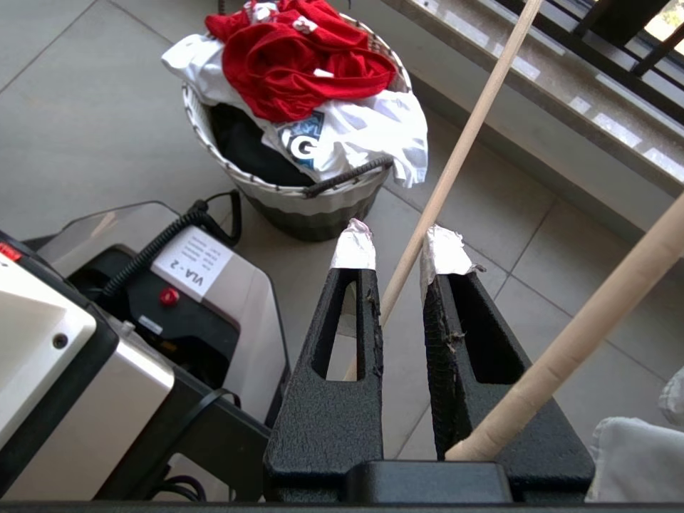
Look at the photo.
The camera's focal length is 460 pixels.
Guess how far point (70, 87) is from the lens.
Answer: 1.108 m.
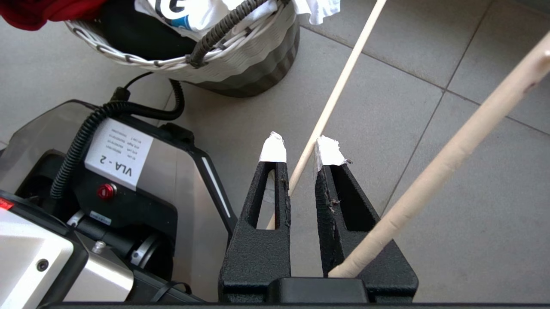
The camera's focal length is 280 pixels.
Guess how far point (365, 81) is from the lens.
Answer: 0.658 m.
